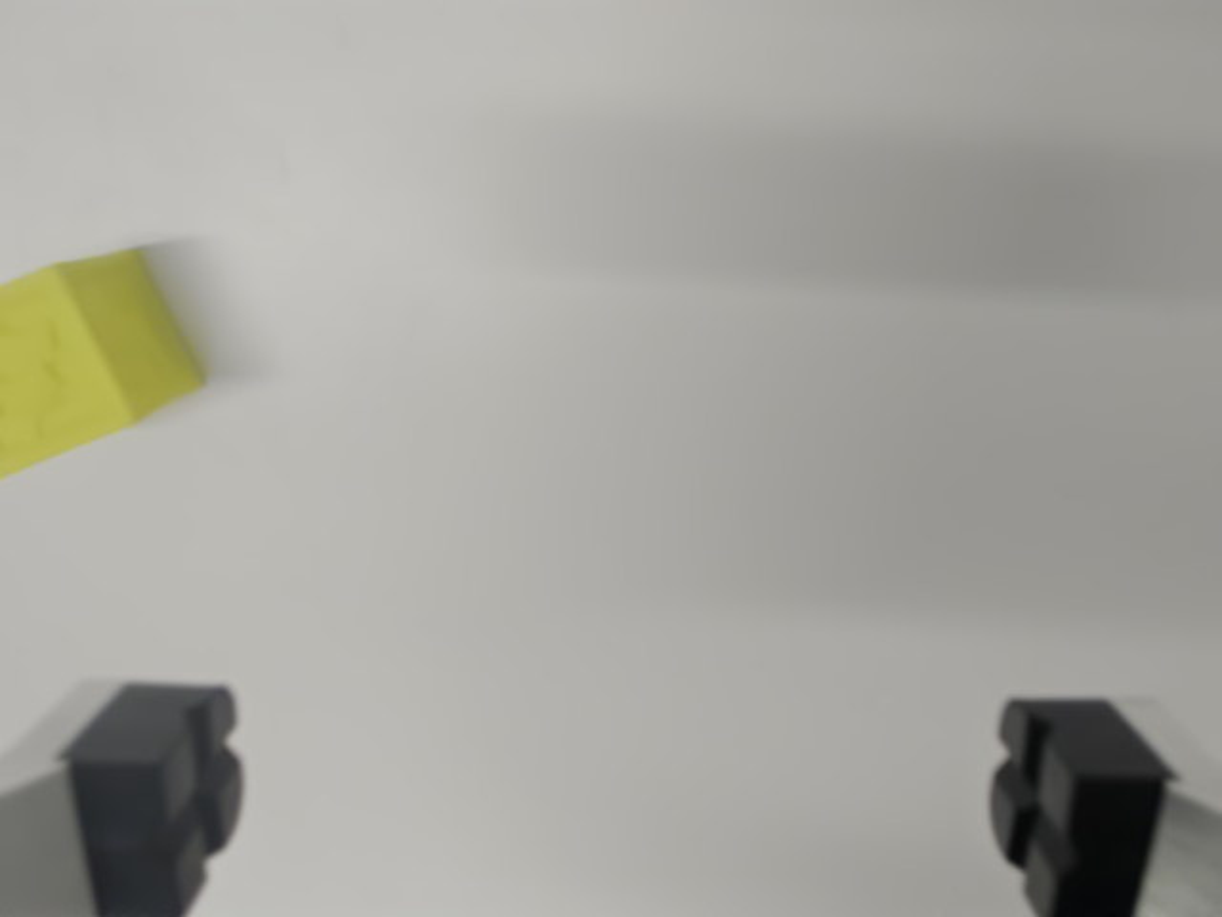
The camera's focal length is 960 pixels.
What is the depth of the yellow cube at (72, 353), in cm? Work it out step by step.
Actual size ≈ 5.2 cm
Edges: (39, 271), (105, 434)
Apparent size = sqrt((105 - 39)^2 + (434 - 271)^2) = 176 px
Depth = focal length * actual size / apparent size = 960 * 5.2 / 176 = 28.4 cm
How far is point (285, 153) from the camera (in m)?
0.330
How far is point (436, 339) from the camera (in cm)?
34.7
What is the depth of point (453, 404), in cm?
35.3
